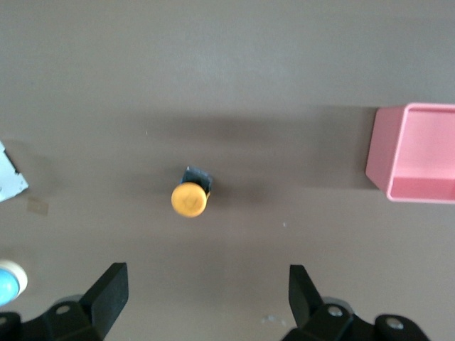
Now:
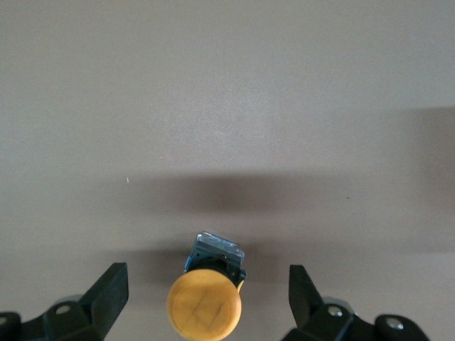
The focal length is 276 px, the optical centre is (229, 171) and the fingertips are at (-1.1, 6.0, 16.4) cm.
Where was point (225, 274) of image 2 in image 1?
[200, 187]
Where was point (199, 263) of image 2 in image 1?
[187, 181]
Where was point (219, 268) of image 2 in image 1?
[198, 184]
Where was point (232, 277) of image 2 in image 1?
[204, 189]
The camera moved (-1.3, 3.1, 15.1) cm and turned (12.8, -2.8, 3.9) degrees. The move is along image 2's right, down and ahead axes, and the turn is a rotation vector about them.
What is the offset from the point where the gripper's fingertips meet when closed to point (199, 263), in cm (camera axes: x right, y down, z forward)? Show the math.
Match in image 1: (187, 181)
Lens distortion: small, but there's too little parallax to triangulate reliably
Depth ≈ 16.8 cm
Right of the camera = (x - centre x) × depth / focal length = (199 - 229) × 16.8 / 276 = -1.8 cm
Down from the camera = (y - centre y) × depth / focal length = (263 - 171) × 16.8 / 276 = 5.6 cm
From the fingertips = (right, down, depth) - fingertips = (-1.8, 5.6, 16.8) - (-1.1, 6.0, 16.4) = (-0.7, -0.4, 0.4) cm
Between the fingers? yes
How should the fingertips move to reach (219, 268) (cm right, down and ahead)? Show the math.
Match in image 1: (198, 184)
Lens distortion: small, but there's too little parallax to triangulate reliably
Depth ≈ 15.5 cm
Right of the camera = (x - centre x) × depth / focal length = (219 - 229) × 15.5 / 276 = -0.6 cm
Down from the camera = (y - centre y) × depth / focal length = (268 - 171) × 15.5 / 276 = 5.4 cm
From the fingertips = (right, down, depth) - fingertips = (-0.6, 5.4, 15.5) - (-1.1, 6.0, 16.4) = (0.5, -0.6, -0.9) cm
Between the fingers? yes
